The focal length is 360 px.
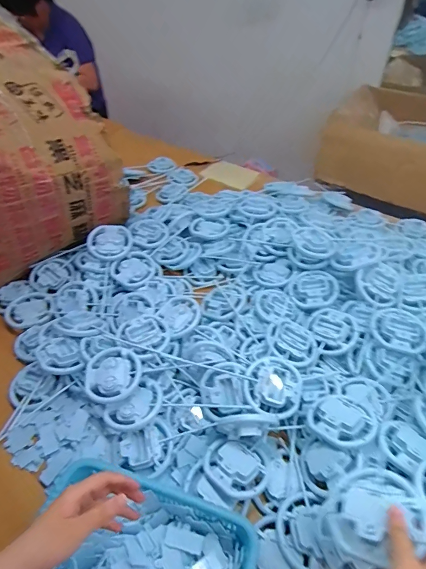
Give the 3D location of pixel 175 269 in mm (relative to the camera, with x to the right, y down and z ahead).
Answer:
(-99, -38, 946)

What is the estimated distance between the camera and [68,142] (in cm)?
90.6

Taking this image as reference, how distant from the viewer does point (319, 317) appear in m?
0.75

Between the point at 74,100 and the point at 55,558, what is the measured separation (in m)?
1.02

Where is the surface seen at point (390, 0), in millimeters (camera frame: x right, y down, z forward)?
(731, -1169, 1483)

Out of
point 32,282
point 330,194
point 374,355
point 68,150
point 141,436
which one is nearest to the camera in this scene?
point 141,436

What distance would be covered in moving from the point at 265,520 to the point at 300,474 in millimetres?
86

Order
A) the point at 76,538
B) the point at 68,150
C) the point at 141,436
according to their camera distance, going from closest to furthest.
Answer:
the point at 76,538
the point at 141,436
the point at 68,150

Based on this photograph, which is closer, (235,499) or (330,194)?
(235,499)

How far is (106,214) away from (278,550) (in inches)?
32.83

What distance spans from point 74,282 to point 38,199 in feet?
0.70

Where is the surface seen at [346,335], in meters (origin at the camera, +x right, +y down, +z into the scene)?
(0.265, 0.100, 0.721)

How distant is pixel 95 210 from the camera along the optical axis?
96.1 centimetres

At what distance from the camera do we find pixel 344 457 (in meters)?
0.55

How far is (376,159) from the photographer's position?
1429 mm

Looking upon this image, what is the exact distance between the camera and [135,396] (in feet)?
2.11

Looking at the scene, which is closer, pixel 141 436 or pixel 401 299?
pixel 141 436

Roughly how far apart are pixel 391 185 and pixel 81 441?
4.546 ft

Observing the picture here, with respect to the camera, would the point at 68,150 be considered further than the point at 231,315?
Yes

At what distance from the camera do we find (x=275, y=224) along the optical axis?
3.029 ft

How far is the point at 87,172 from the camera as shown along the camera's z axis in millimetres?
887

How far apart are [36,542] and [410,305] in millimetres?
737

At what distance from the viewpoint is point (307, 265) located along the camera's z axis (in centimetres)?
84.7
